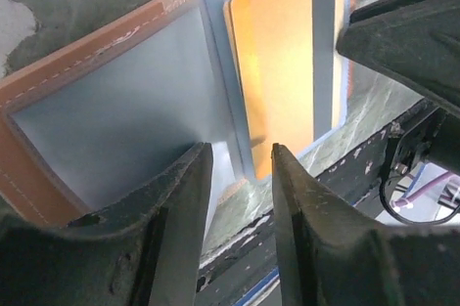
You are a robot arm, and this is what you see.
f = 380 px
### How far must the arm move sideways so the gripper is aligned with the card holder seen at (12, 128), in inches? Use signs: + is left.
2.4

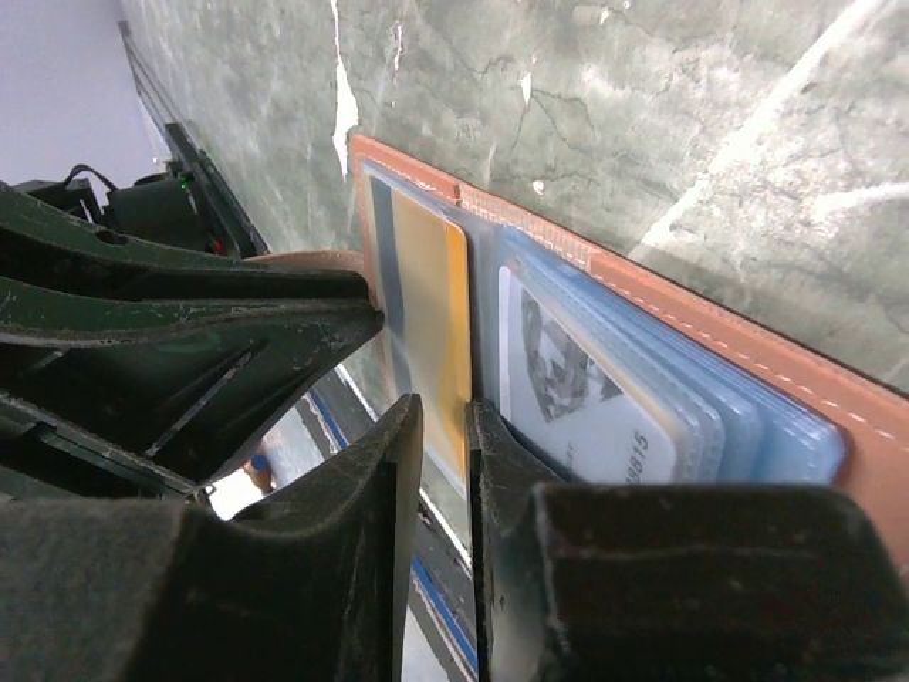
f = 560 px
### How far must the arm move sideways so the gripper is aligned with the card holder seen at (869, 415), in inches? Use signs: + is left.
-2.0

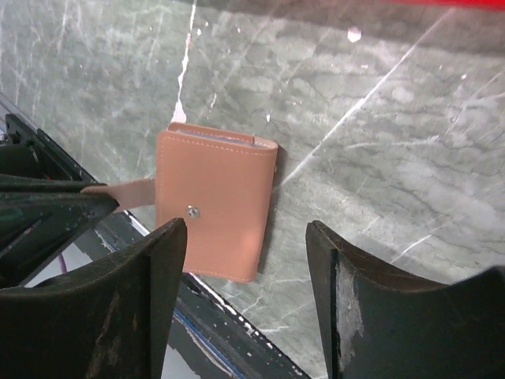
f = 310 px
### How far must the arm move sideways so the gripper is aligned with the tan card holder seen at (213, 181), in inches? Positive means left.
1.0

